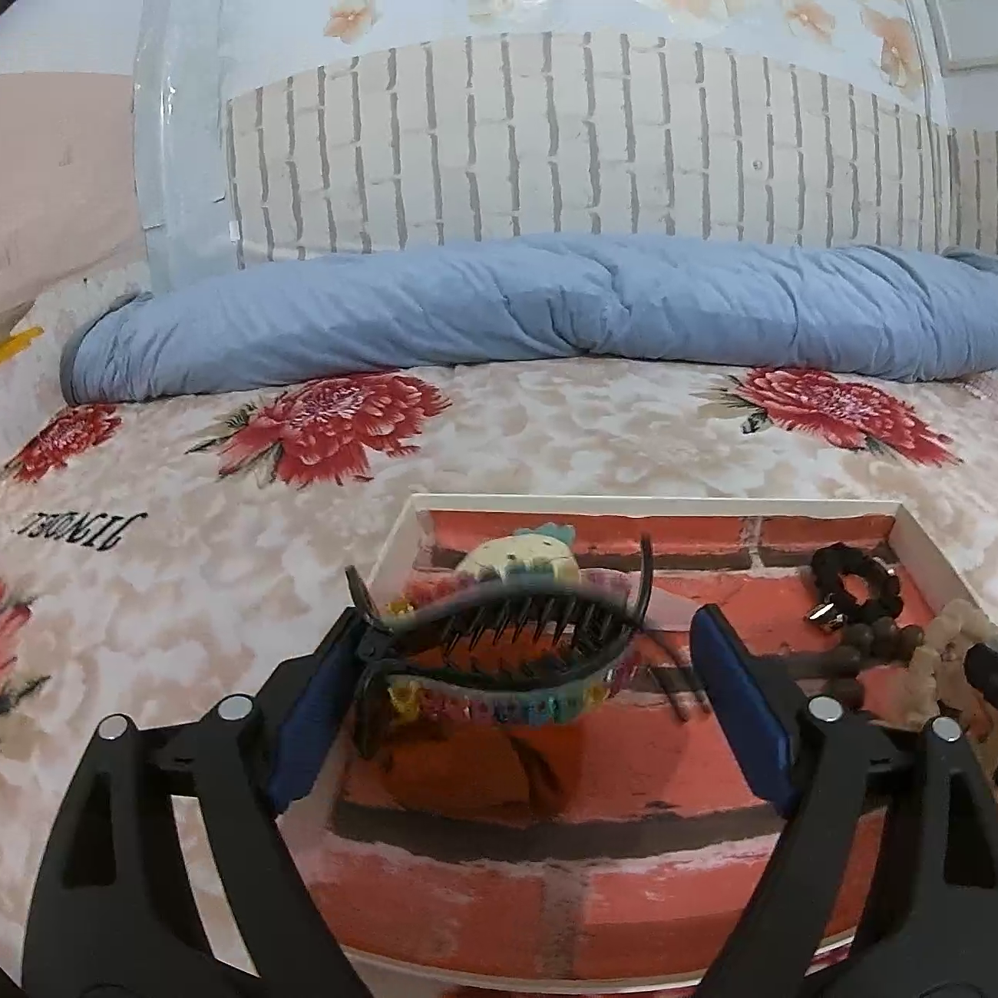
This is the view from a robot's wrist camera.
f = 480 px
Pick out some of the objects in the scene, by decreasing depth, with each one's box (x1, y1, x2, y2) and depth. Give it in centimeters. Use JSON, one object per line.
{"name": "black hair tie", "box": [808, 543, 904, 631], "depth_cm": 21.1}
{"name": "red brick-patterned tray", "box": [283, 496, 968, 991], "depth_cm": 13.6}

